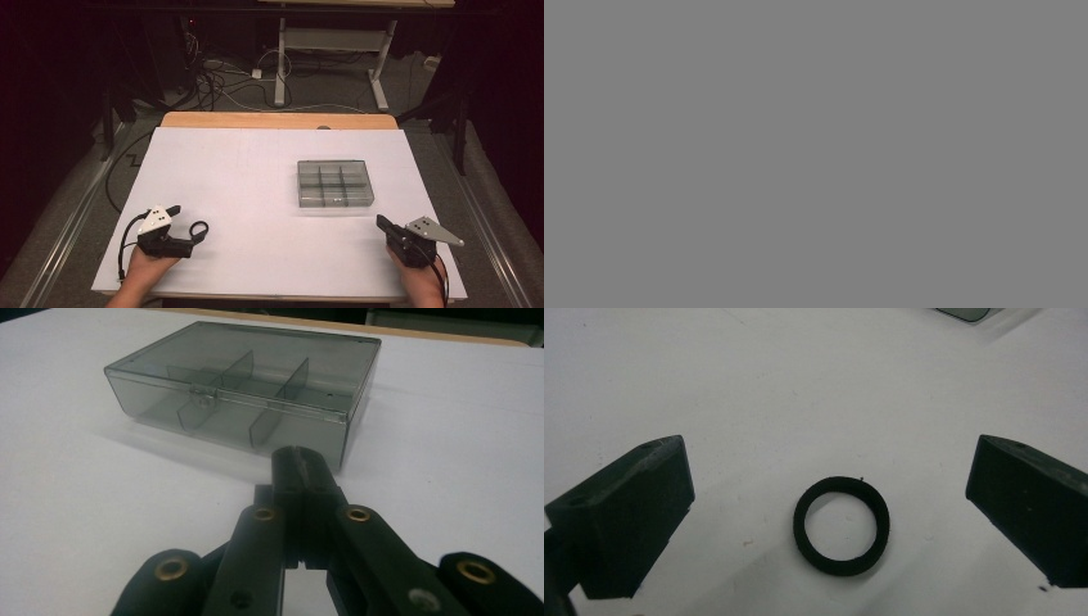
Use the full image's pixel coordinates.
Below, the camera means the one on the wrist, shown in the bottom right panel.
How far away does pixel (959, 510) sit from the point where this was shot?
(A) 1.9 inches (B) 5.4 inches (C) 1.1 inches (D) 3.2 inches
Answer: B
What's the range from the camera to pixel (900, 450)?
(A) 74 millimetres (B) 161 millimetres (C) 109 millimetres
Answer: B
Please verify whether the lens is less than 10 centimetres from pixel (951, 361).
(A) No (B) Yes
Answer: A
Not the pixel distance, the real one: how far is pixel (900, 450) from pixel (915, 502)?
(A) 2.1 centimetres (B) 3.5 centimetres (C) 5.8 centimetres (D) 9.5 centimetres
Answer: B
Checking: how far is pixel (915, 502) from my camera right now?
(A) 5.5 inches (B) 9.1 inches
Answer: A
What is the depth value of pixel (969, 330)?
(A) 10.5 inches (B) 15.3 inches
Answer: A
